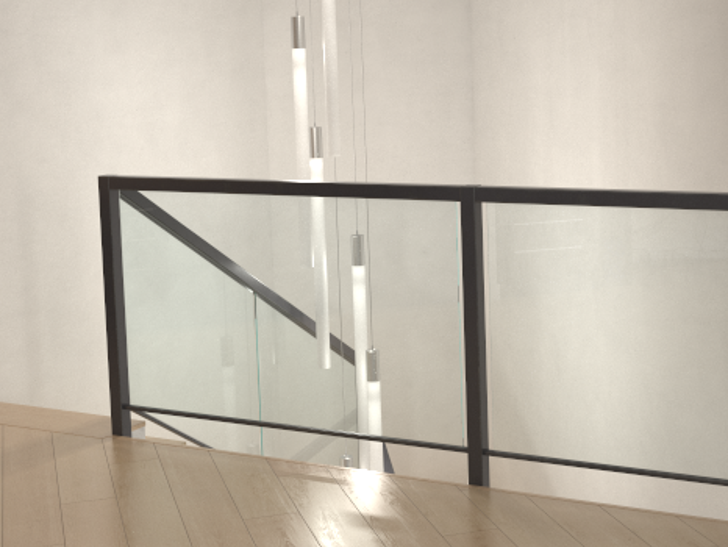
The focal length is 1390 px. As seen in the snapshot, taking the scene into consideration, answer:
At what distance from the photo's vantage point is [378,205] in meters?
4.71

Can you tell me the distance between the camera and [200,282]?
203 inches

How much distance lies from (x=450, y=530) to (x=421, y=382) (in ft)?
2.04

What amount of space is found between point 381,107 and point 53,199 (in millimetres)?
2260

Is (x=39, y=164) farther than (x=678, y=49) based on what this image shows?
Yes

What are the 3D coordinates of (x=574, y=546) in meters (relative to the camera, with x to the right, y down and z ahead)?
(0.62, 0.79, 4.10)

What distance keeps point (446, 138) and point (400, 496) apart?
151 inches

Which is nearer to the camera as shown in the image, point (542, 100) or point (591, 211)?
point (591, 211)

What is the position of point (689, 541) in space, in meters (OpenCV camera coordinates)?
(0.96, 0.78, 4.09)

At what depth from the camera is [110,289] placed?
211 inches

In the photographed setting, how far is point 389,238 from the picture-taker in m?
4.70

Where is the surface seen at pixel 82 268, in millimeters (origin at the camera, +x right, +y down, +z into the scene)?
(-1319, -31, 6608)

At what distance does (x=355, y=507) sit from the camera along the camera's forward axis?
14.8ft

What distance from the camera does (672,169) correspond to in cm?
567

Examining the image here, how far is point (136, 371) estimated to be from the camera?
538cm

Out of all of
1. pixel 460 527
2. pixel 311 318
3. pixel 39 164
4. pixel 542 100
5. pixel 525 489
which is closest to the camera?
pixel 460 527

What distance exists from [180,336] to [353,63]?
3076mm

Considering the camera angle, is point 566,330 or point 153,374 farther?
point 153,374

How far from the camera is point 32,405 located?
21.0 ft

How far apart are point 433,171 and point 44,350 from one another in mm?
2671

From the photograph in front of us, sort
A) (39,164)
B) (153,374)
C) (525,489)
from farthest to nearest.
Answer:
1. (525,489)
2. (39,164)
3. (153,374)

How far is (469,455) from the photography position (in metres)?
4.66

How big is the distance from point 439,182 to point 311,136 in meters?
1.99
